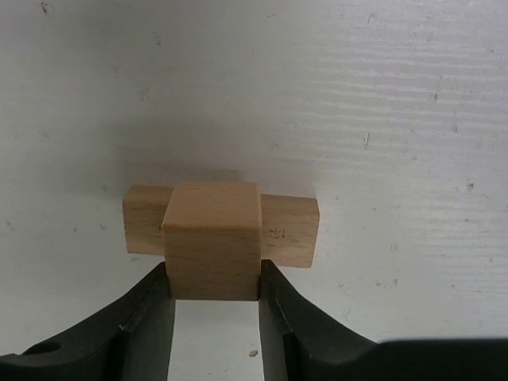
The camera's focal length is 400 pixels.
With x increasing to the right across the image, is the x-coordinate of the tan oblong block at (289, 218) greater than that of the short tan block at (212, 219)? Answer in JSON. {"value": "yes"}
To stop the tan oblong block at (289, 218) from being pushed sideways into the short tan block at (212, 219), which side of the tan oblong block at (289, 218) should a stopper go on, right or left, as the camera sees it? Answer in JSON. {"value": "left"}
